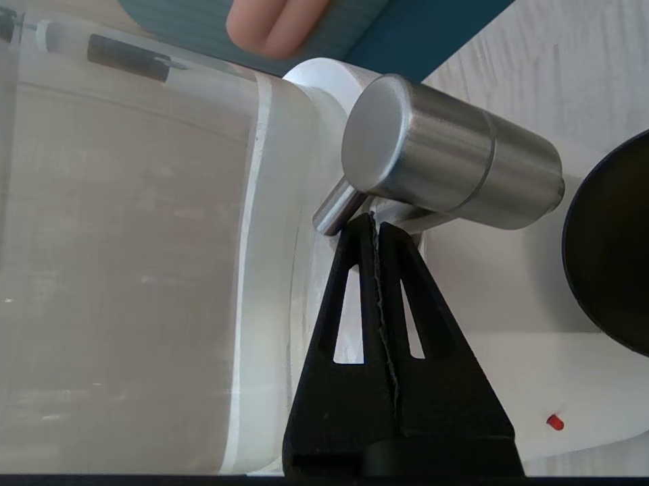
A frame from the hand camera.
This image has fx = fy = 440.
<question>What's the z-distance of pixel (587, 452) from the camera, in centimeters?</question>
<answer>~30.1 centimeters</answer>
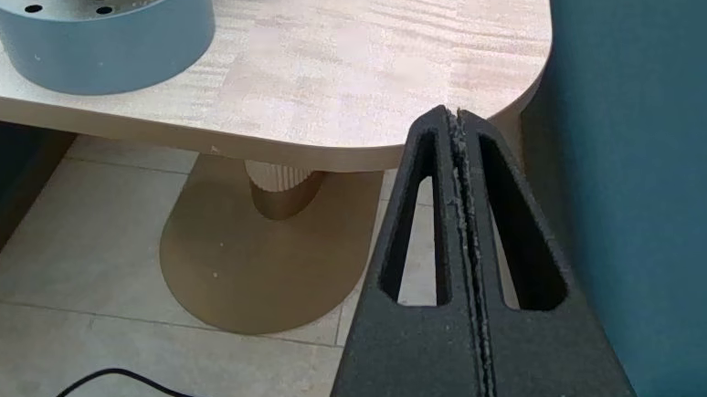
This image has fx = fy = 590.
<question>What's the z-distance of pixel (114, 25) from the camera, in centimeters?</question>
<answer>~30.3 centimeters</answer>
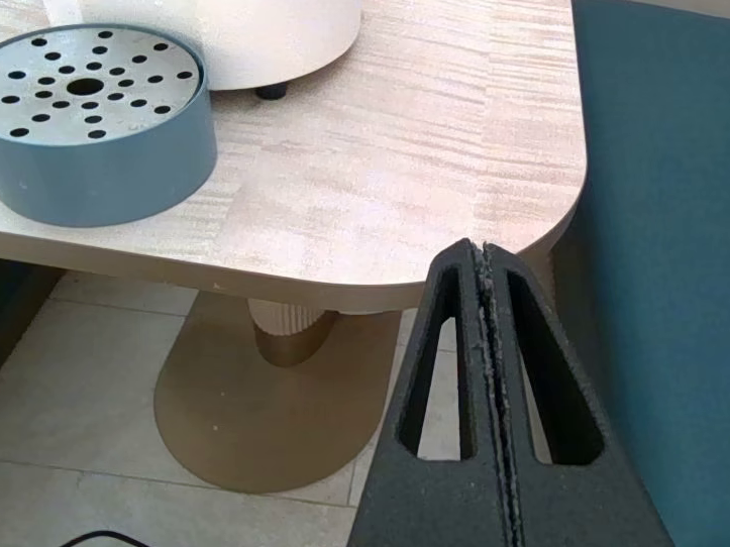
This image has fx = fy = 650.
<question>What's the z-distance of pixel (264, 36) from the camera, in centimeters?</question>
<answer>~39.5 centimeters</answer>
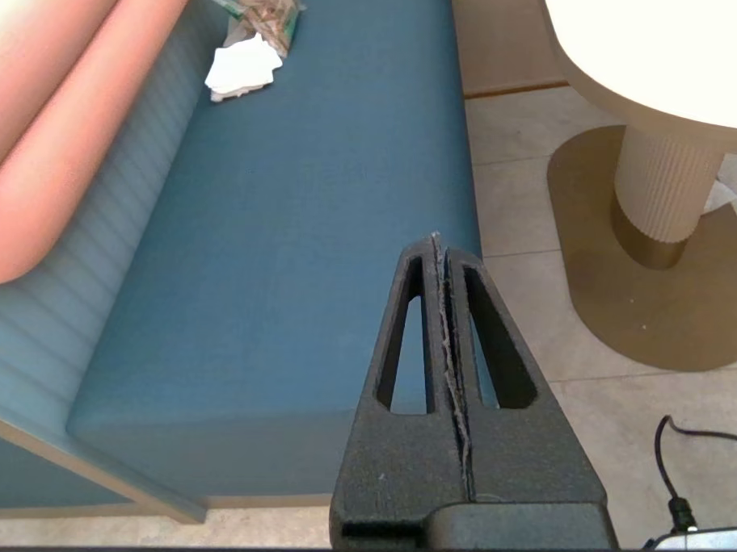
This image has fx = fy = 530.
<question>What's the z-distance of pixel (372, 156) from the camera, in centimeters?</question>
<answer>~79.3 centimeters</answer>
